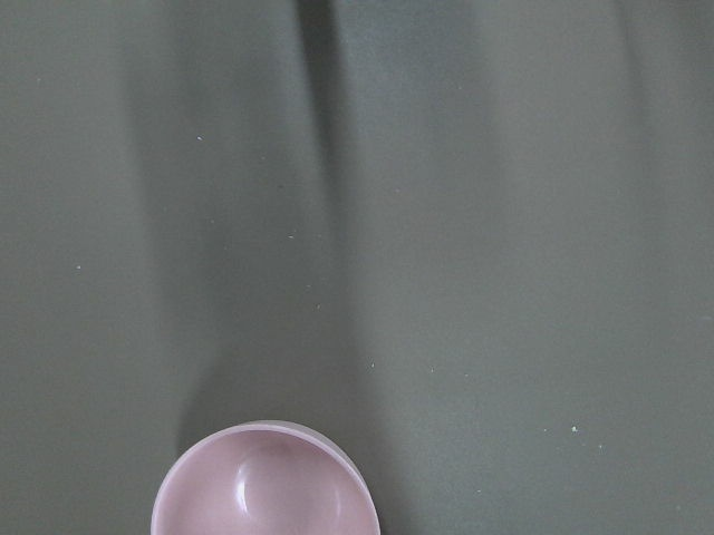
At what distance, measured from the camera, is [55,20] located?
35.3 centimetres

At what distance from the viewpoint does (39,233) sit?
0.36 meters

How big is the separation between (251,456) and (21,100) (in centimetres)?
29.4

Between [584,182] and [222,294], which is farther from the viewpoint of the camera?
[222,294]

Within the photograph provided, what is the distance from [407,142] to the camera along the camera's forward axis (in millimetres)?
335

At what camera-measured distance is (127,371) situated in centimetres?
35.9

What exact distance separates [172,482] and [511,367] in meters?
0.22

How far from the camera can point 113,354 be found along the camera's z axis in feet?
1.18

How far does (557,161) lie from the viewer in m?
0.33

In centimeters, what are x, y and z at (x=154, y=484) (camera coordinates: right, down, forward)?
(-14.3, 15.4, 36.2)

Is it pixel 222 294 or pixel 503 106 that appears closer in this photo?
pixel 503 106

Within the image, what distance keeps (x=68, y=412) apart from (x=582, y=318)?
35.7 centimetres

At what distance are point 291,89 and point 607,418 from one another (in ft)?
0.97

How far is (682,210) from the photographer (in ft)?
1.05

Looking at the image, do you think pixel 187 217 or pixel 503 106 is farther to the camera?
pixel 187 217

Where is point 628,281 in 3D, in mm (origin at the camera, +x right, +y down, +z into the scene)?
(171, 10, 326)

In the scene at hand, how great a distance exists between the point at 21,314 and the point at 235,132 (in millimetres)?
201

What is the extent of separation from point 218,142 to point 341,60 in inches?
3.86

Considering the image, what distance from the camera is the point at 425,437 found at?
0.34 meters

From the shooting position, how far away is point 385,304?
1.118 feet

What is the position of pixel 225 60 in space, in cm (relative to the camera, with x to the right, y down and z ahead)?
(-8.8, -13.7, 34.3)
